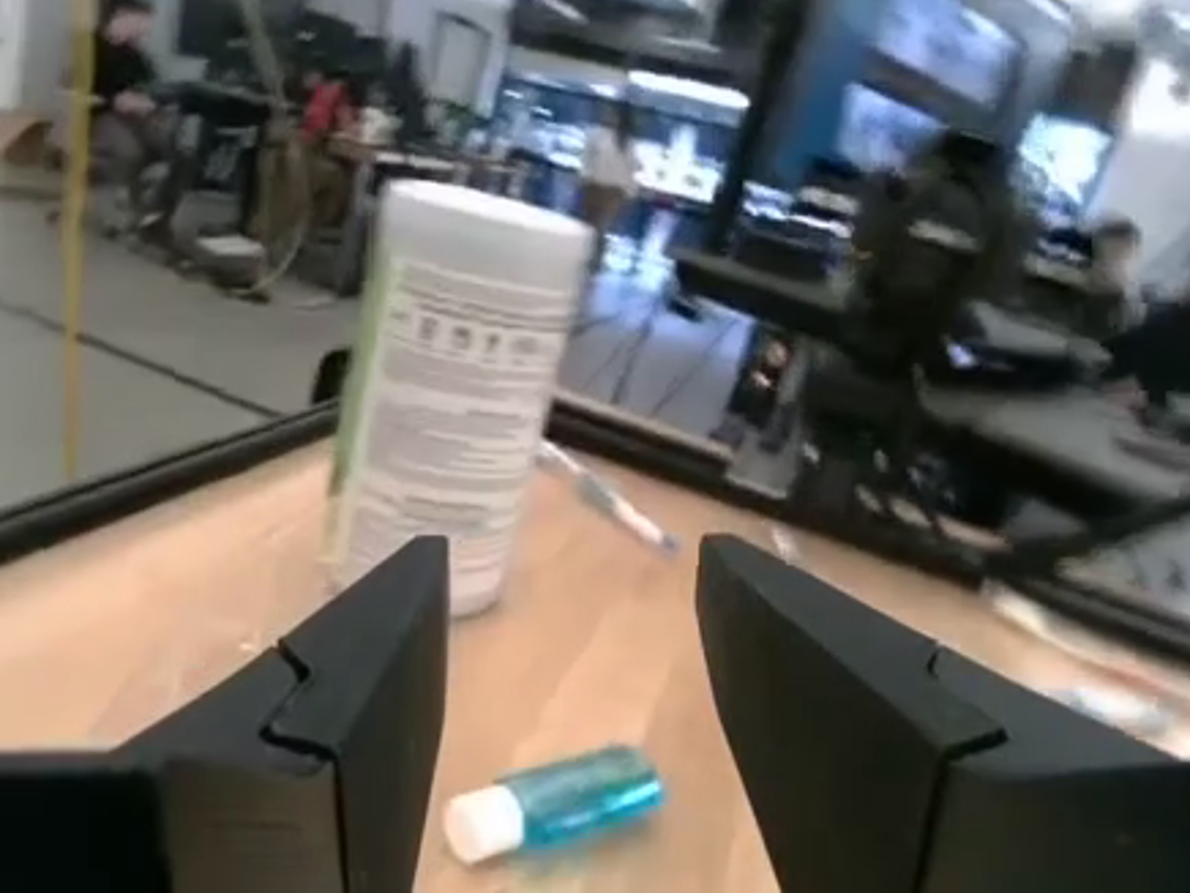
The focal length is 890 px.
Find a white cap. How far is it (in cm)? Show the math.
Position in the image: (484, 812)
Edges: (445, 837), (520, 811)
Apparent size = sqrt((520 - 445)^2 + (837 - 811)^2) = 79 px
Actual size ≈ 2.9 cm
Distance = focal length * actual size / apparent size = 890 * 2.9 / 79 = 32.7 cm
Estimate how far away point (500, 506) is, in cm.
45.5
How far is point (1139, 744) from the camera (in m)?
0.060
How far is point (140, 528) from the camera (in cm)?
48.0
